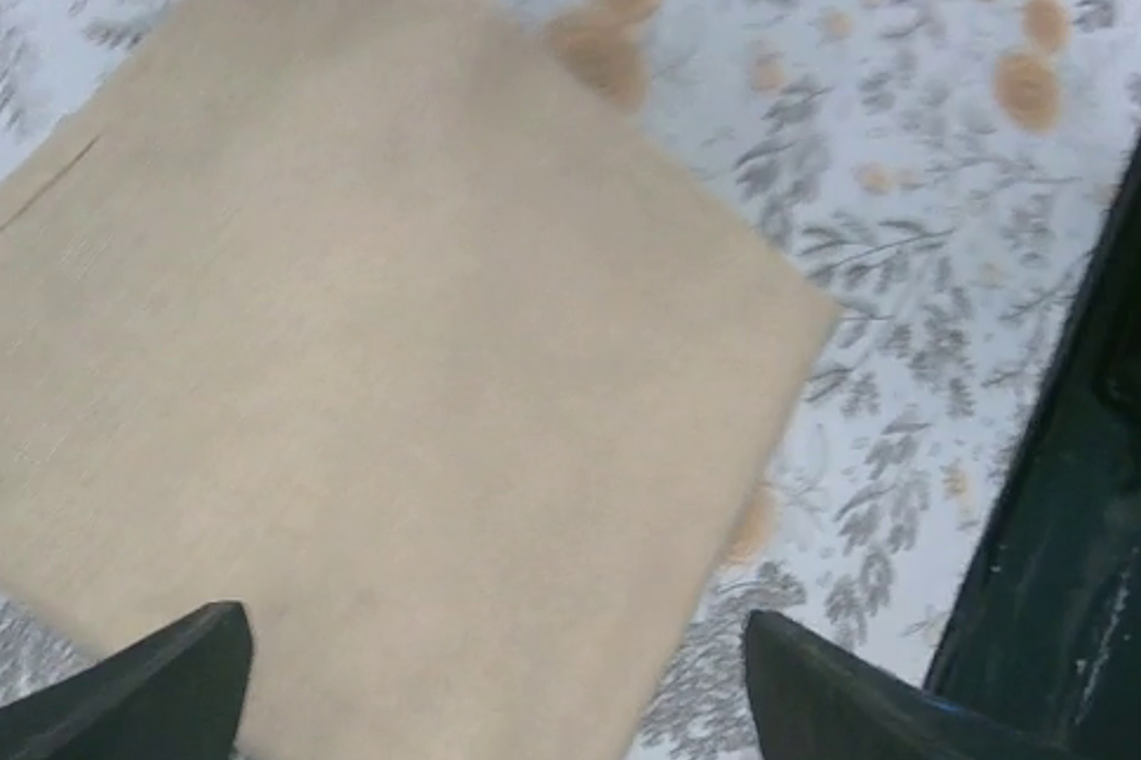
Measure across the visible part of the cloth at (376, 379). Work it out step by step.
Physical span ≈ 25.7 cm
Endpoints: (35, 155), (700, 592)
Span in the image = √((700 - 35)² + (592 - 155)²) = 796 px
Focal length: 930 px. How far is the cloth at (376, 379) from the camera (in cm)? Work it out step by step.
Distance = focal length × physical span / span in the image = 930 × 25.7 / 796 = 30.0 cm
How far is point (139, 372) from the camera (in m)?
0.278
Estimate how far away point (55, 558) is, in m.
0.265
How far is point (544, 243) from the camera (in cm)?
32.8
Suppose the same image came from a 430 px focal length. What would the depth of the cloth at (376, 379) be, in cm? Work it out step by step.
Distance = focal length × physical span / span in the image = 430 × 25.7 / 796 = 13.9 cm
